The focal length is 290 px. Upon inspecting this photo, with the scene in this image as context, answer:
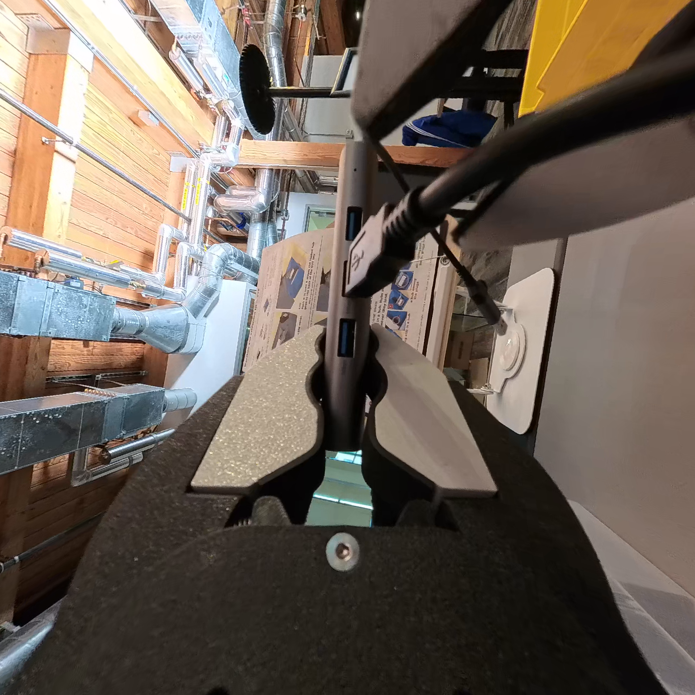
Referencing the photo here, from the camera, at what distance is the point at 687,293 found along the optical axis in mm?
197

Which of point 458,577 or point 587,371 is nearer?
point 458,577

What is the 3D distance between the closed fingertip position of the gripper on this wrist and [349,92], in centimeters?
90.6

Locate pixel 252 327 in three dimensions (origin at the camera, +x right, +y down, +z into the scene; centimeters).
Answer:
(-21.3, -4.4, 65.5)

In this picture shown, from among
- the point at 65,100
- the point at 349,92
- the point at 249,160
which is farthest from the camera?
the point at 249,160

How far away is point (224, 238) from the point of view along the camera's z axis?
412.5 cm

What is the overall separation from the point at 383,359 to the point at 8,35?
330.4 cm

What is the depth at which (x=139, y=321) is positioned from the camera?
2263mm

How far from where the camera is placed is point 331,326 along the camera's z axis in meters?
0.10

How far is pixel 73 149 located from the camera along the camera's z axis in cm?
192.9

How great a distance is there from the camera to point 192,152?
2853 millimetres

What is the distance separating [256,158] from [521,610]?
3594mm

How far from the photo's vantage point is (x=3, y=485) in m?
1.85

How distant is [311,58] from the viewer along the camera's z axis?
4713 mm

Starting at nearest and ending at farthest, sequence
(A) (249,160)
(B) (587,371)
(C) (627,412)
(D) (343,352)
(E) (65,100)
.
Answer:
(D) (343,352) → (C) (627,412) → (B) (587,371) → (E) (65,100) → (A) (249,160)

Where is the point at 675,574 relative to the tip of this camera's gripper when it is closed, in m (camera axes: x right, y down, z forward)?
(0.201, 0.147, 0.034)

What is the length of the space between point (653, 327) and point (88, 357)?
11.097 feet

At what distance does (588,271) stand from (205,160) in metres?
3.33

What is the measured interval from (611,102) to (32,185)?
2923 mm

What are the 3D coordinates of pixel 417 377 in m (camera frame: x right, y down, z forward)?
(0.023, 0.010, 0.095)

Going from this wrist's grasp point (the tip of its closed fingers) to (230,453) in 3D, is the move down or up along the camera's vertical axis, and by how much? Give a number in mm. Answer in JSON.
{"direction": "down", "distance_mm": 34}

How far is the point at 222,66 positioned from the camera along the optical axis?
2417 mm

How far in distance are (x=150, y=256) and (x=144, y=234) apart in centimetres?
21.7

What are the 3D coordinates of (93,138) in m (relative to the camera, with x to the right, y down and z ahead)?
(-2.020, -1.663, 2.316)

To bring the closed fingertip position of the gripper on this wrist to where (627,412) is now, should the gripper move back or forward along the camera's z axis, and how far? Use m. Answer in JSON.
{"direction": "forward", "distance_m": 0.087}

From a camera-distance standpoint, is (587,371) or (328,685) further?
(587,371)

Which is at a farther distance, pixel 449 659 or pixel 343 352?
pixel 343 352
